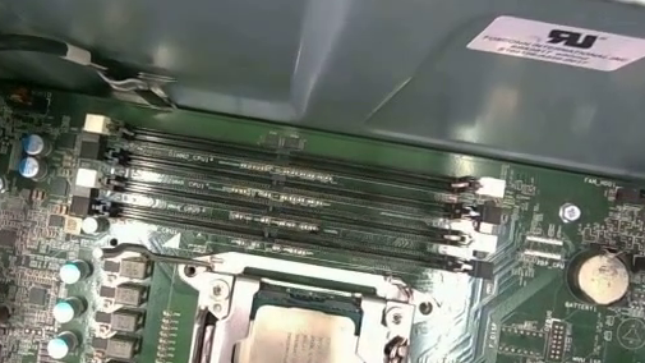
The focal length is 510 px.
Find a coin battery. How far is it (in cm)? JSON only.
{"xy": [599, 278], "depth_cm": 19.5}
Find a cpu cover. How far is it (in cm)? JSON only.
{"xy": [207, 334], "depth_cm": 19.5}
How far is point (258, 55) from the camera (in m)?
0.140
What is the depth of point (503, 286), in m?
0.201
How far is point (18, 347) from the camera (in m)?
0.199
